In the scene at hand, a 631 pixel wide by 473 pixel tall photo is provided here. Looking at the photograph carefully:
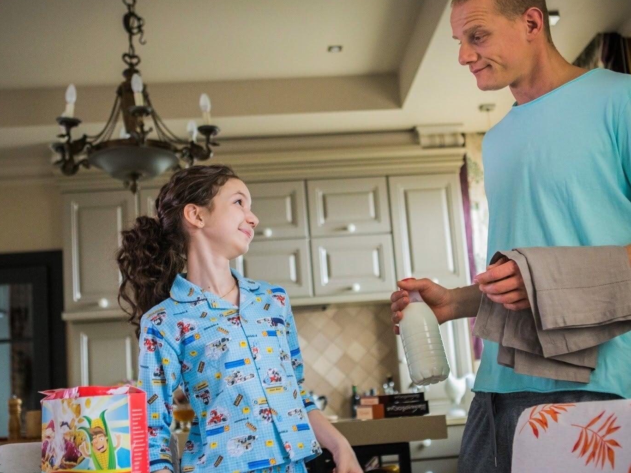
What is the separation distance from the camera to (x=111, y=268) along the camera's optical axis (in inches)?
164

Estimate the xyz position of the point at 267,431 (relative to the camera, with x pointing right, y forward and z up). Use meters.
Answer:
(-0.08, 1.28, -0.33)

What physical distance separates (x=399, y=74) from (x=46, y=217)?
2185 mm

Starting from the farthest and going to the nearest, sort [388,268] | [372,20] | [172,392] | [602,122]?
[388,268] > [372,20] > [172,392] > [602,122]

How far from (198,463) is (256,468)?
10 centimetres

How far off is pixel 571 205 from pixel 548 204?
3cm

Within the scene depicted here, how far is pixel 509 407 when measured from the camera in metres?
1.08

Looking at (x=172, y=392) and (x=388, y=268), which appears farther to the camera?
(x=388, y=268)

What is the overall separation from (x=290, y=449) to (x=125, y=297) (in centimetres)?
46

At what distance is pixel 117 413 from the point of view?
832mm

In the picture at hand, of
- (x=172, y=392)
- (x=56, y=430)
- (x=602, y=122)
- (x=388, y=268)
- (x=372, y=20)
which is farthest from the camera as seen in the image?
(x=388, y=268)

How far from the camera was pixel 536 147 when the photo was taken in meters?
1.08

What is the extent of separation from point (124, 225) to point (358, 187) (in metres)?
1.32

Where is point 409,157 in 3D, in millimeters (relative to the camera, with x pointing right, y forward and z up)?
(541, 4347, 456)

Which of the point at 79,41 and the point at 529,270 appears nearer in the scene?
the point at 529,270

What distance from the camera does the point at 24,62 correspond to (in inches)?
150

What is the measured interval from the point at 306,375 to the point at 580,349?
140 inches

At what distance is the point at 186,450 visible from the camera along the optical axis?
51.1 inches

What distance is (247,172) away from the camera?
14.1ft

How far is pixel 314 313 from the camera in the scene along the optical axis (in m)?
4.53

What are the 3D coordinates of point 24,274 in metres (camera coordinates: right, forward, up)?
(-1.66, 4.34, -0.22)

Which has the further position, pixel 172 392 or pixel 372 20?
pixel 372 20

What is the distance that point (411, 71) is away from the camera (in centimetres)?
380
